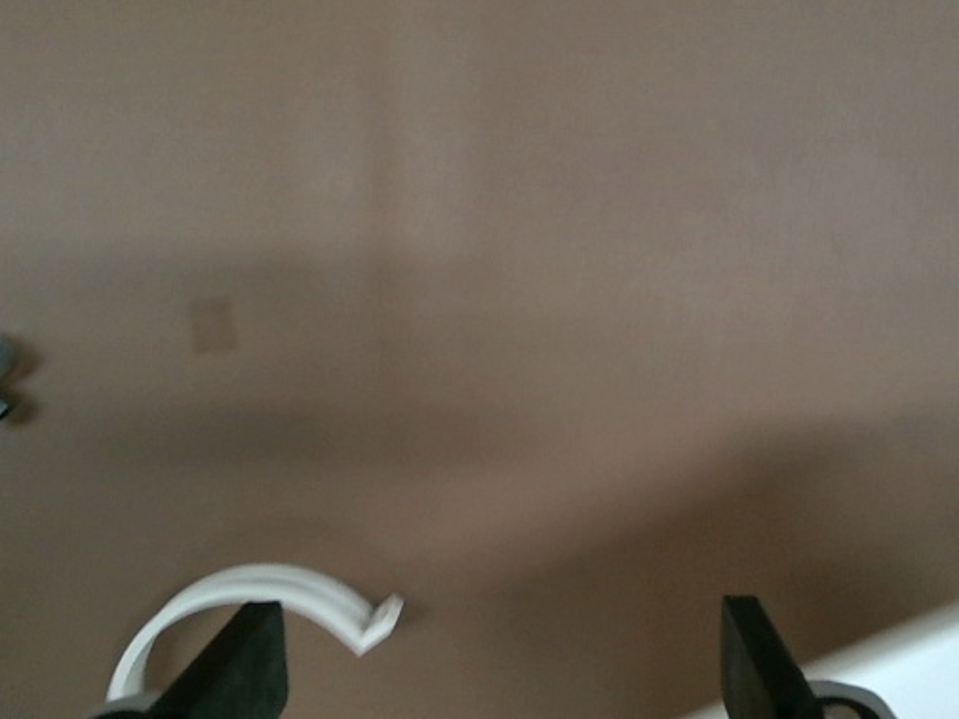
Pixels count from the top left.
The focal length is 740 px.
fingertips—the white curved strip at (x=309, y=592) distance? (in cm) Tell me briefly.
Something like 30.2cm.
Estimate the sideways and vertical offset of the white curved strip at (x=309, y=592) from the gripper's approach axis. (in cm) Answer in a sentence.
Go 13.1cm left and 10.9cm down.
